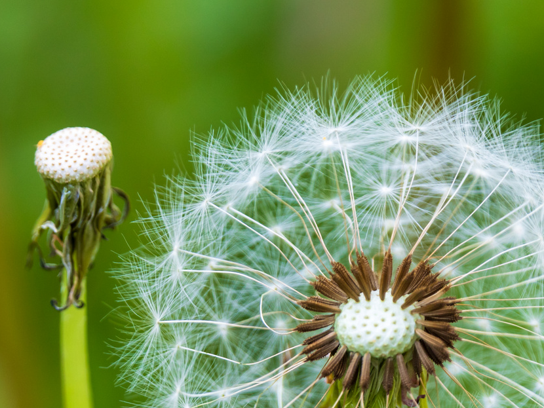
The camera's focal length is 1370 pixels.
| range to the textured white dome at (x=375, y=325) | 5 inches |
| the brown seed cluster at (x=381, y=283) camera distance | 5 inches |
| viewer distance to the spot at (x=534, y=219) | 5 inches |
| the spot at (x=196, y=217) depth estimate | 5 inches |
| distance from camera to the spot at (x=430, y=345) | 5 inches |
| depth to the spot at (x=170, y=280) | 5 inches |
